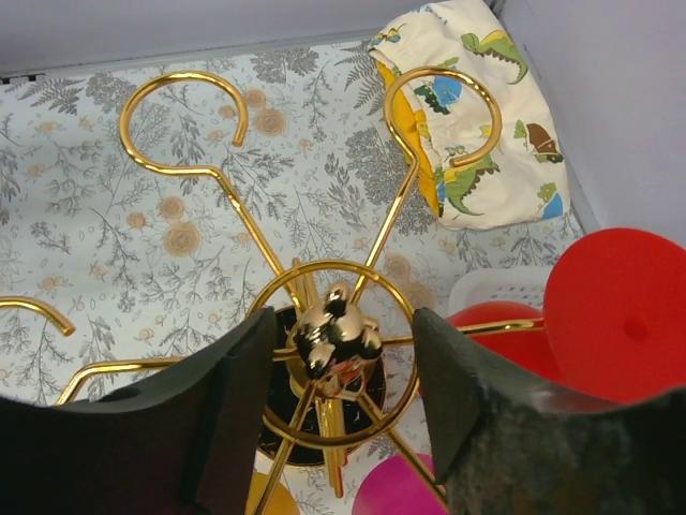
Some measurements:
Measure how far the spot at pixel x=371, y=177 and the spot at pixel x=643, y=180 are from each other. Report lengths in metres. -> 0.302 metres
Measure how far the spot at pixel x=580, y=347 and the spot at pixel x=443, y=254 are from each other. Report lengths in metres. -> 0.342 metres
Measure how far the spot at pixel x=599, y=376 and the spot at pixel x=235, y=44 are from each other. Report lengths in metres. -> 0.599 metres
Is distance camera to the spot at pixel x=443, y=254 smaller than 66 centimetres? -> yes
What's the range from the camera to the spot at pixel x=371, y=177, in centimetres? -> 50.9 centimetres
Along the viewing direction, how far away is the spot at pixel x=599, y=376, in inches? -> 5.7 inches
